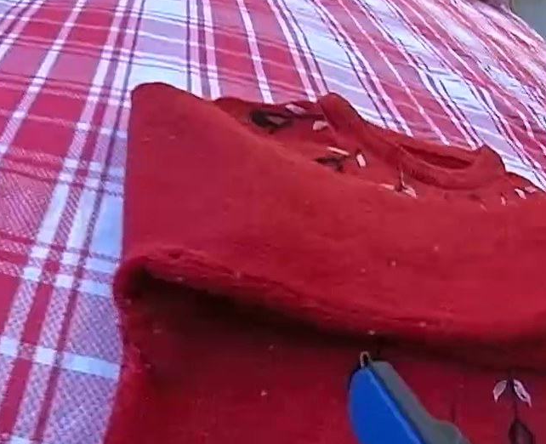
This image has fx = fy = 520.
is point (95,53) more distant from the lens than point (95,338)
yes
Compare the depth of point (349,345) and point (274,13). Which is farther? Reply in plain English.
That would be point (274,13).
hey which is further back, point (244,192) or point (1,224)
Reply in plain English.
point (244,192)
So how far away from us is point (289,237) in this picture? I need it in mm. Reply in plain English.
238 mm, roughly.
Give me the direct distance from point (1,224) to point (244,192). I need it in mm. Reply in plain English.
It comes to 118 mm.
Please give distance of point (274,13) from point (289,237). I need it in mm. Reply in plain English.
approx 412 mm
